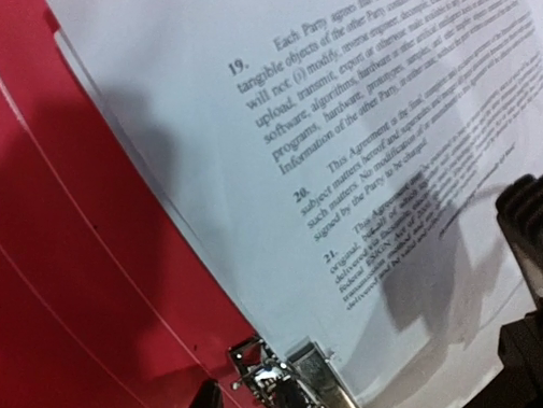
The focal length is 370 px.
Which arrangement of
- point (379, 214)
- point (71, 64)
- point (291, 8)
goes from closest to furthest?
point (71, 64) → point (291, 8) → point (379, 214)

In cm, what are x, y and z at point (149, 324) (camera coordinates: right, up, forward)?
(-3.1, -3.1, 8.7)

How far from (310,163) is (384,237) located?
0.136 feet

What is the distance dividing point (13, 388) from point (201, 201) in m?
0.070

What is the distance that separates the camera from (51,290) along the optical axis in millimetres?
73

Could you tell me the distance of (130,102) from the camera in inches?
3.02

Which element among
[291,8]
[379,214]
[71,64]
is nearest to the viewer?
[71,64]

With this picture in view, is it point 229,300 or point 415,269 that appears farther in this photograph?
point 415,269

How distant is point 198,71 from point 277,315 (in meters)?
0.070

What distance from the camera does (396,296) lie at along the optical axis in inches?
5.20

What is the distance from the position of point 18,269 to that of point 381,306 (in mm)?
117

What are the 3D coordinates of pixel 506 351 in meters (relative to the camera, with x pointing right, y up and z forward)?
(0.090, -0.055, 0.111)

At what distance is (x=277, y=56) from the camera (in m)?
0.092

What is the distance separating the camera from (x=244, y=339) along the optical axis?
102mm

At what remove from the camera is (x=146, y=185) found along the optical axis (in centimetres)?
8.1

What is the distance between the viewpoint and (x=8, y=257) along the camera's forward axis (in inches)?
2.60

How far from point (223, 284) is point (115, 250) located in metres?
0.030

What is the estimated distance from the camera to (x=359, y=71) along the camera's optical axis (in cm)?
10.4

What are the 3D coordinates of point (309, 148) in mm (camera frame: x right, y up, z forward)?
(10, 15, 100)

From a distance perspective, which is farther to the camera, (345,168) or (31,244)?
(345,168)

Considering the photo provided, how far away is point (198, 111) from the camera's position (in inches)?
3.33
